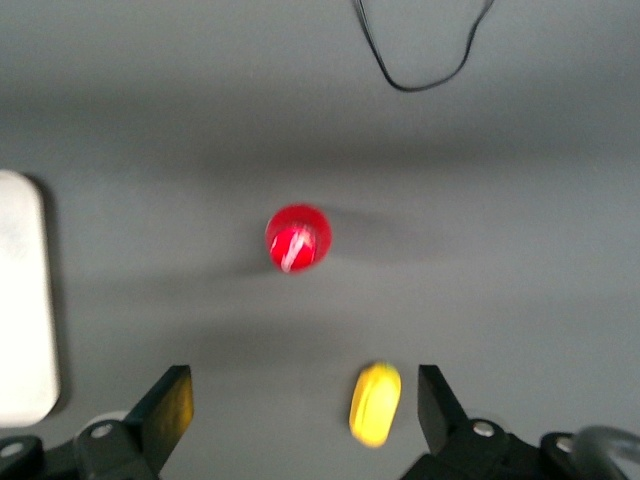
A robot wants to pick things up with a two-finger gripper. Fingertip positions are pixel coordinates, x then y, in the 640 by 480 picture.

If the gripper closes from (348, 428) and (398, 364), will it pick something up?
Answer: Yes

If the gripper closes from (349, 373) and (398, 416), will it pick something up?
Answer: Yes

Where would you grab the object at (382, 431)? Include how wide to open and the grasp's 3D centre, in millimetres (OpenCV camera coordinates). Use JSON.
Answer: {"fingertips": [[345, 389], [399, 403]], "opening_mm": 61, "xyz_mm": [52, 168, 414]}

